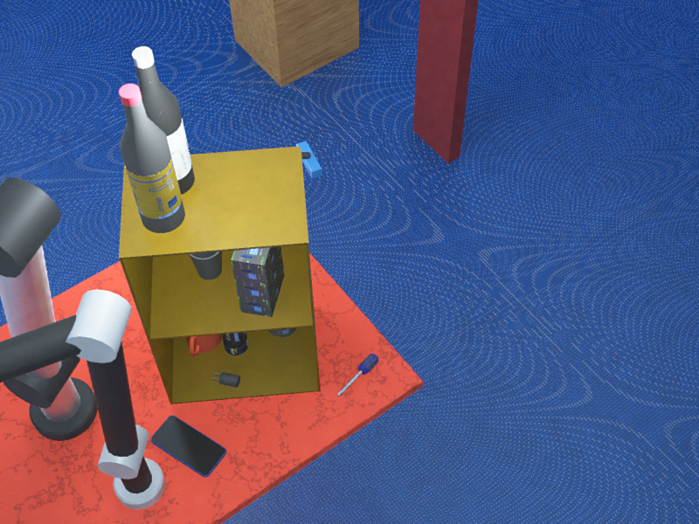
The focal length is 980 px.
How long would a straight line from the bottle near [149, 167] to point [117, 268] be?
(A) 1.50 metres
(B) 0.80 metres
(B)
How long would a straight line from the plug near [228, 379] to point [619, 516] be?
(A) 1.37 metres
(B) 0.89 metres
(A)
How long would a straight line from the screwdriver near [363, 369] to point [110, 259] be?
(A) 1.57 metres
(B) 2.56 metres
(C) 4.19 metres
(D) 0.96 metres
(A)
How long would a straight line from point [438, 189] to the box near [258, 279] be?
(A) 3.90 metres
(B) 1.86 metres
(B)
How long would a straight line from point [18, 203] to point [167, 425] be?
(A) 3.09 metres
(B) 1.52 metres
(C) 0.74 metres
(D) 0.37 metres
(C)
